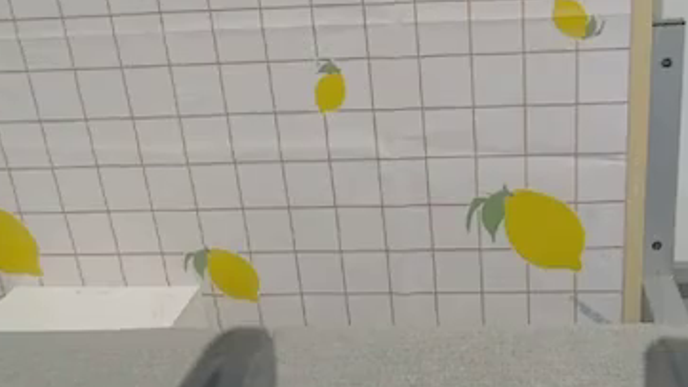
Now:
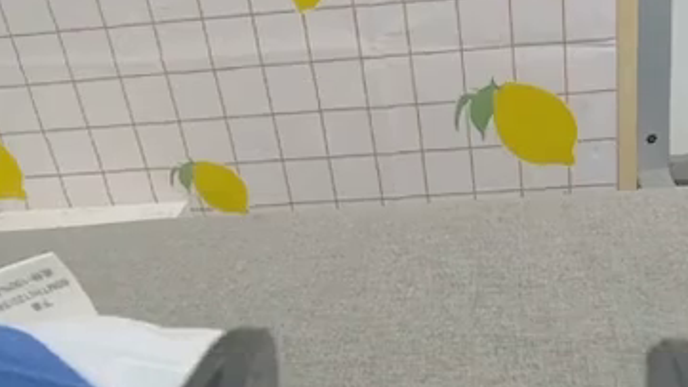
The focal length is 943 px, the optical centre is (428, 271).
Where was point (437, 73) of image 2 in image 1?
[451, 176]
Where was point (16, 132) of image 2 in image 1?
[36, 212]
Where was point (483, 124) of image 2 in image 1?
[493, 227]
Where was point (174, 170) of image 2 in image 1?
[189, 256]
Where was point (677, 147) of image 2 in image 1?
[682, 254]
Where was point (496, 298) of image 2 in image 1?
out of view
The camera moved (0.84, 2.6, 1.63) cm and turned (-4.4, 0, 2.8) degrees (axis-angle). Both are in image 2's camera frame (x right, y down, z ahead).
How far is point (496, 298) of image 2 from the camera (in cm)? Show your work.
Same point in image 1: out of view, so can't triangulate
Depth ≈ 35.1 cm
